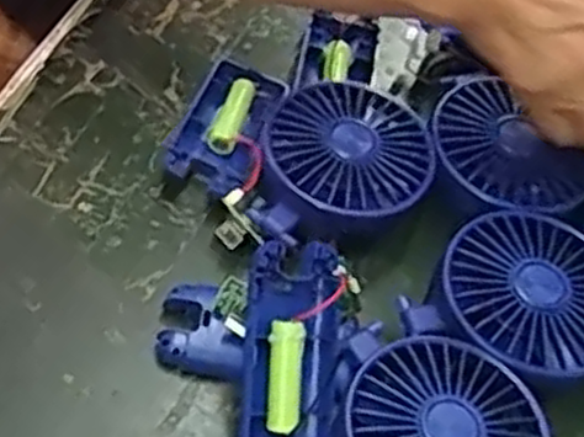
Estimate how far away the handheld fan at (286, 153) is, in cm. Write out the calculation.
Edge pixels: (158, 160), (435, 160)
True size ~ 14.9 cm
Size in the image = 435 - 158 = 277 px
Focal length ~ 910 px
Distance from the camera = focal length * true size / size in the image = 910 * 14.9 / 277 = 48.9 cm
